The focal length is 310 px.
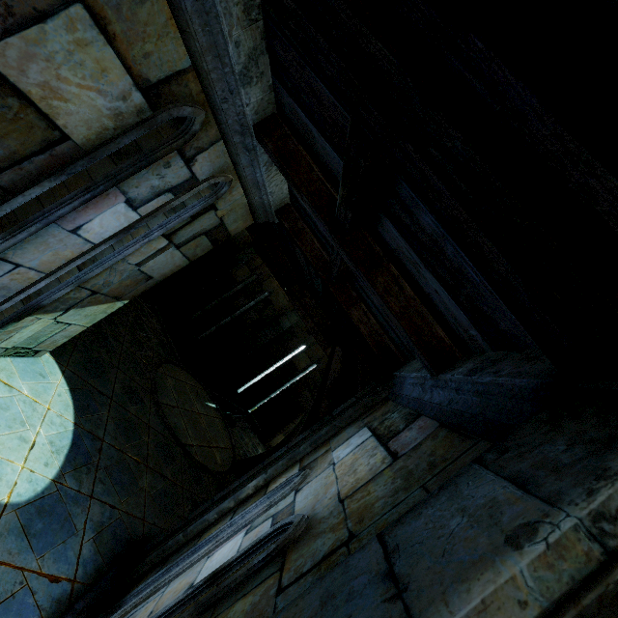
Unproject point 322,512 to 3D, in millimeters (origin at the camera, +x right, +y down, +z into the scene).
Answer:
(87, 1350, 2053)

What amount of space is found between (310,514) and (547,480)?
5.73 ft

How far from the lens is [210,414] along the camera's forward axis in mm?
9086

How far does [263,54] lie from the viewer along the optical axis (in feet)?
8.08

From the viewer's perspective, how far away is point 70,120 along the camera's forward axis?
222cm

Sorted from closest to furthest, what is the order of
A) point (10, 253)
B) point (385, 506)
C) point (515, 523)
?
point (515, 523)
point (385, 506)
point (10, 253)

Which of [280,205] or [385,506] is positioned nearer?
[385,506]

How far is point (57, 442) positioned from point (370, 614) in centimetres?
479

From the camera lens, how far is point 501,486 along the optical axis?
0.92 m

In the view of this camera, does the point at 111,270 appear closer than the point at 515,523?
No

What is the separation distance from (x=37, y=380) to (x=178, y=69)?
4440 millimetres

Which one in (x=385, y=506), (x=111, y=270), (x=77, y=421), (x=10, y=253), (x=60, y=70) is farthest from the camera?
(x=77, y=421)

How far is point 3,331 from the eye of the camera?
12.0 ft

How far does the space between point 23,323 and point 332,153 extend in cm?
412

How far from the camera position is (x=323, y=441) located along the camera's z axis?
152 inches

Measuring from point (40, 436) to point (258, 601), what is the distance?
3834mm

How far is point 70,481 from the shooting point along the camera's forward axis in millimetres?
3846

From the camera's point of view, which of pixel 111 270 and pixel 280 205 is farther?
pixel 280 205

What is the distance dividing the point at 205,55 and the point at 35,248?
2.35m

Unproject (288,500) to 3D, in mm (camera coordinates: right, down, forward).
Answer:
(-181, 1671, 2693)

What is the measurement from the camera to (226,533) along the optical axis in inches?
110

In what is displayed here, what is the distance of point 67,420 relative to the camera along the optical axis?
4.37 metres

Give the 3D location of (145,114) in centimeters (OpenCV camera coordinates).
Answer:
(-132, -157, 250)
